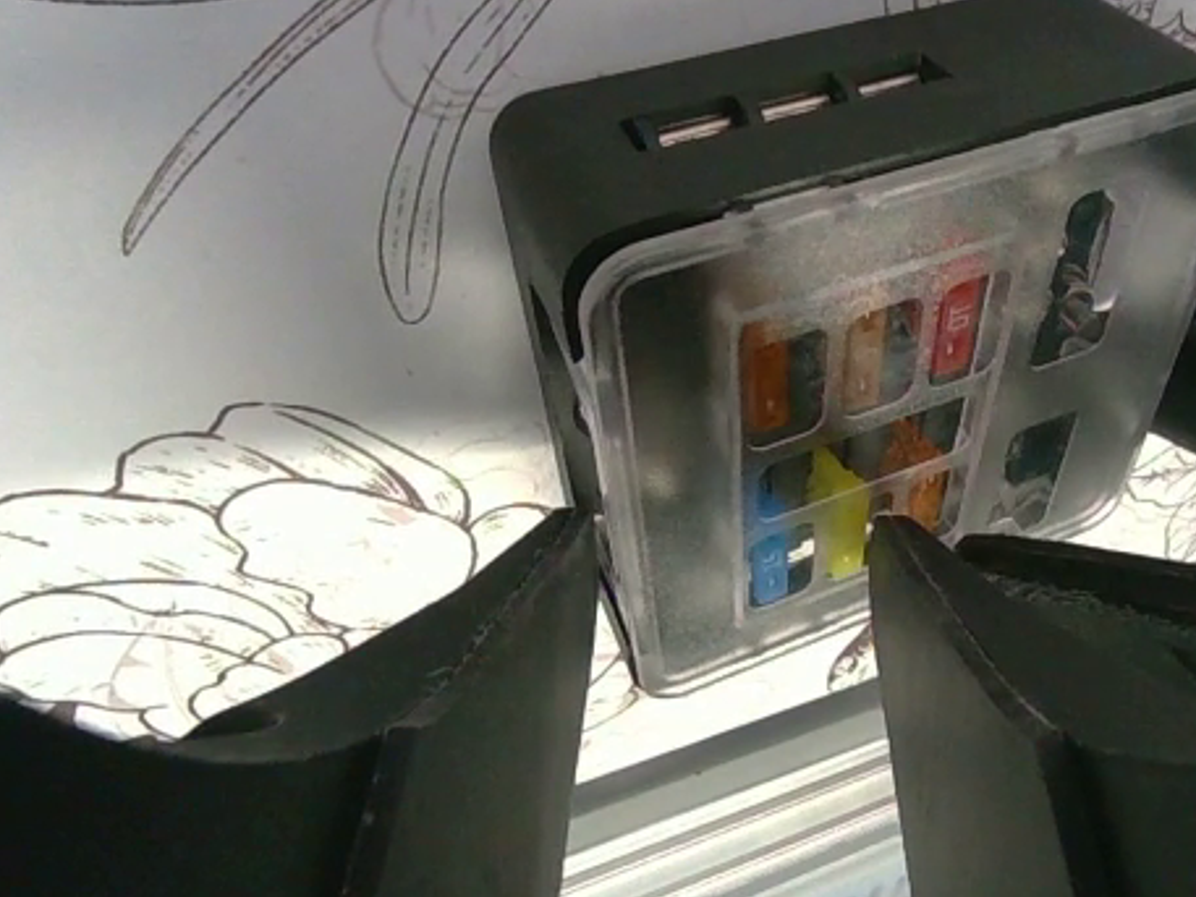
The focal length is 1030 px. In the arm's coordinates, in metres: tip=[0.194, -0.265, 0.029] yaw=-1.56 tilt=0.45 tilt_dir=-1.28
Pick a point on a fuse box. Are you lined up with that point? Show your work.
Fuse box: pixel (857, 273)
Spot straight below the gripper: (701, 532)
Gap right in the image ~ 0.017 m
Gap up in the image ~ 0.048 m
Image right, in the arm's axes = (cos(yaw), sin(yaw)) = (cos(-1.56), sin(-1.56)) = (0.011, -1.000)
Image up, in the arm's axes = (-sin(yaw), cos(yaw)) = (1.000, 0.011)
Move = gap right * image right + gap up * image up = 0.017 * (0.011, -1.000) + 0.048 * (1.000, 0.011) = (0.048, -0.016) m
Goal = tip + move = (0.194, -0.265) + (0.048, -0.016) = (0.242, -0.281) m
Distance to move = sqrt(0.048**2 + (-0.016)**2) = 0.051 m
Lined up (within 0.02 m)? 0.051 >= 0.02, so no
